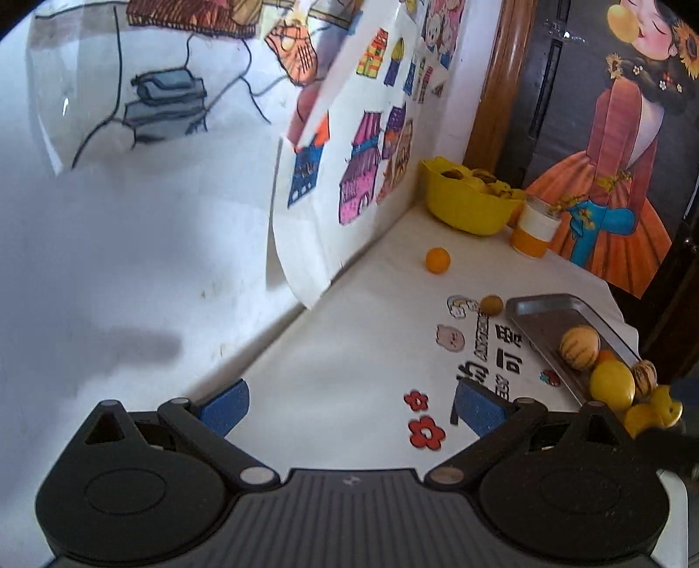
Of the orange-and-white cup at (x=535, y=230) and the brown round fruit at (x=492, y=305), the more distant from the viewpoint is the orange-and-white cup.
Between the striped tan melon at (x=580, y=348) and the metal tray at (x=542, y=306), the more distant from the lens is the metal tray.
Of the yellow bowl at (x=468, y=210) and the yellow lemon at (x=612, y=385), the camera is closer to the yellow lemon.
